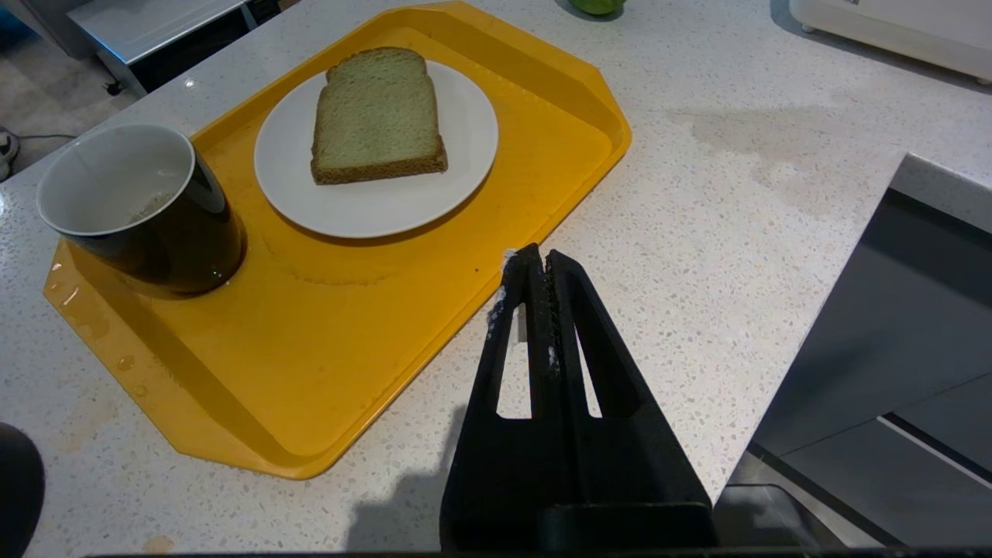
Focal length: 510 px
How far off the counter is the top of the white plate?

It reaches 2.2 cm.

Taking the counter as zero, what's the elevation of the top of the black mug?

Its top is 9.6 cm up.

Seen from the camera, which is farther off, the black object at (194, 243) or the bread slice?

It's the bread slice.

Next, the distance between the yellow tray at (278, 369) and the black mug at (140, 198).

It's about 15.3 cm.

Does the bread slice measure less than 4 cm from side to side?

No.

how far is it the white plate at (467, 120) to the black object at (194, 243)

Close to 23.6 cm.

